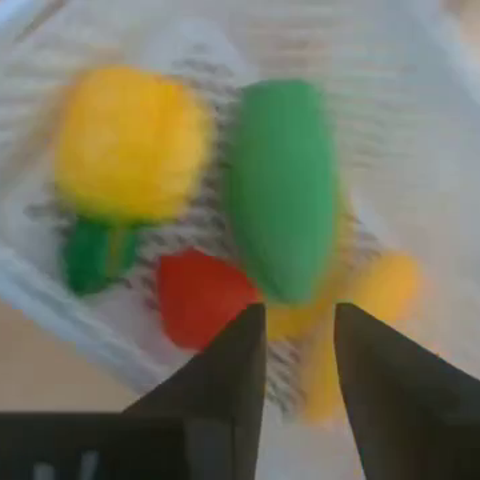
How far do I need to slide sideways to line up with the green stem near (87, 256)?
Left 2.8 in
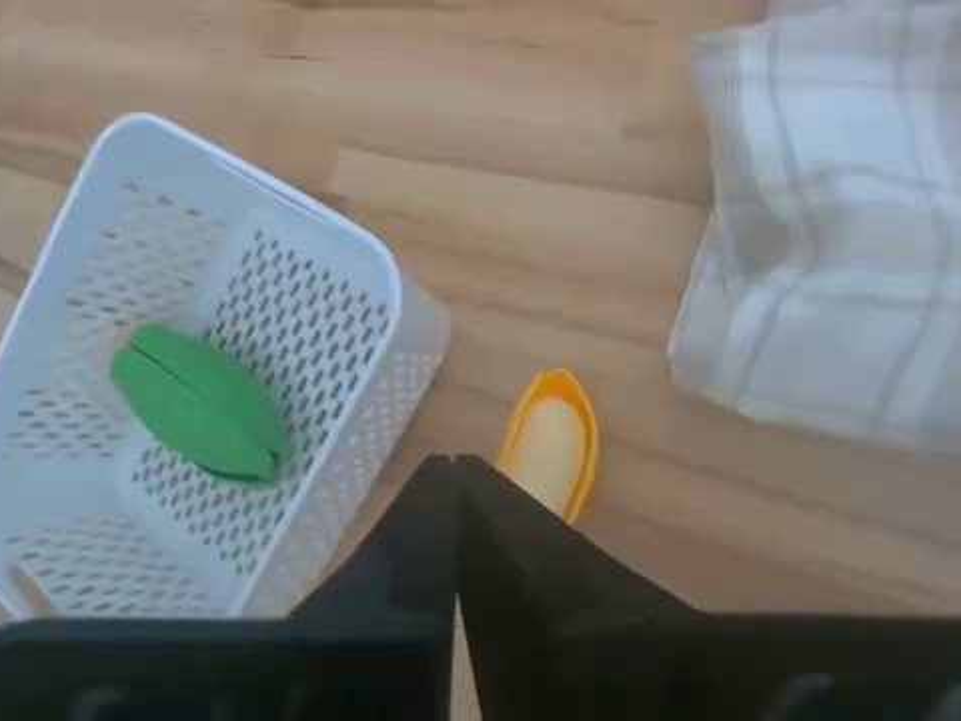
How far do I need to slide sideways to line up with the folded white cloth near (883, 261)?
Right 5.0 in
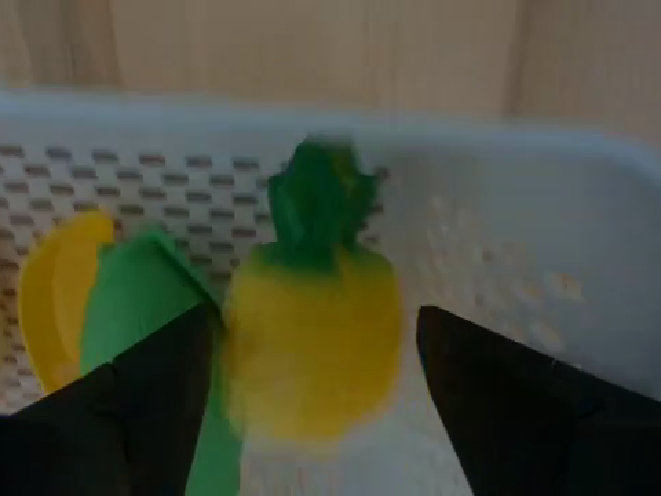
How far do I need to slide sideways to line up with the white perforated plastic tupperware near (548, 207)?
Right 3.1 in
